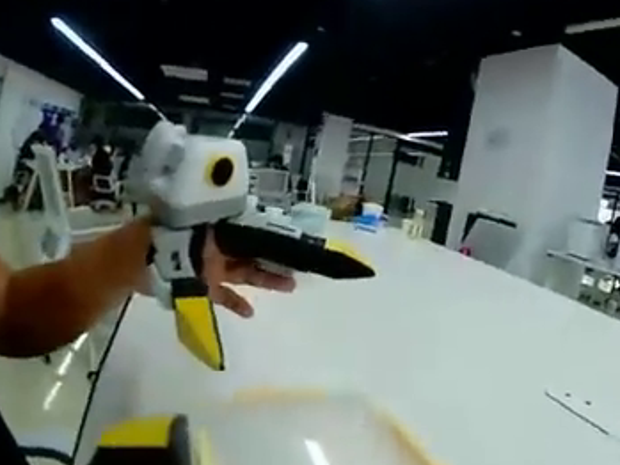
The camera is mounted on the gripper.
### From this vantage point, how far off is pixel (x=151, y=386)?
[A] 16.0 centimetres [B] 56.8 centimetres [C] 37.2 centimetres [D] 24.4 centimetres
[C] 37.2 centimetres

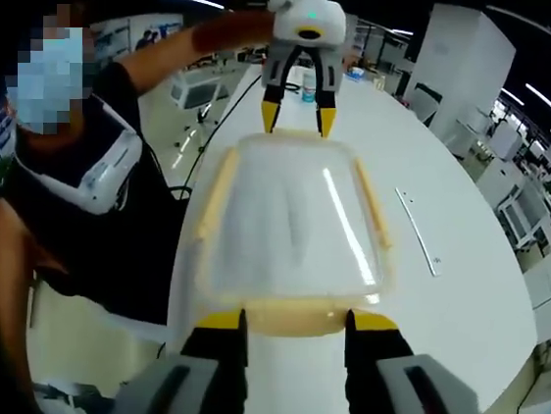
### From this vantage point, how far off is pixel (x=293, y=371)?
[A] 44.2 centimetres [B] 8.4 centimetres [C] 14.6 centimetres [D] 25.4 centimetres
[D] 25.4 centimetres

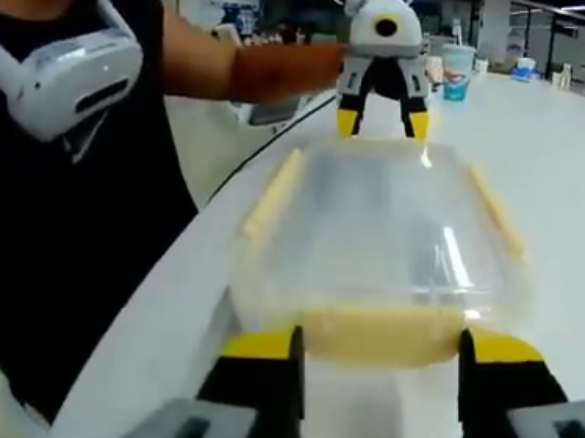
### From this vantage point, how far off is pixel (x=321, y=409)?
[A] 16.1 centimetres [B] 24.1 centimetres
[A] 16.1 centimetres

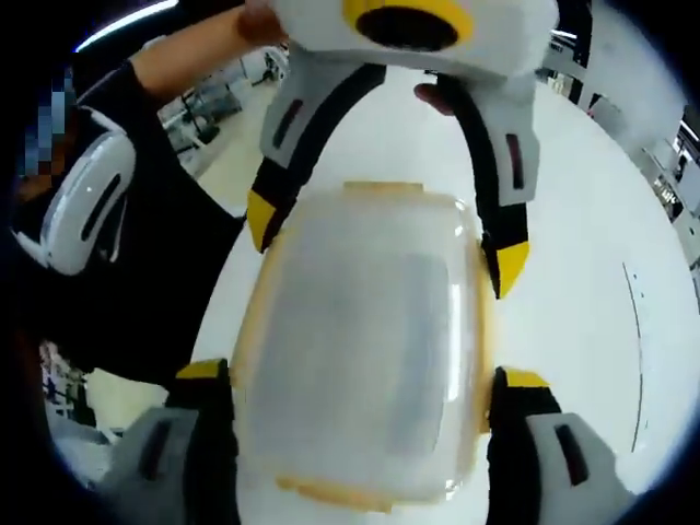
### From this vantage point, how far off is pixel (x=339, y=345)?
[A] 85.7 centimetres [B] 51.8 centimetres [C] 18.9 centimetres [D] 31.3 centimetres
[C] 18.9 centimetres

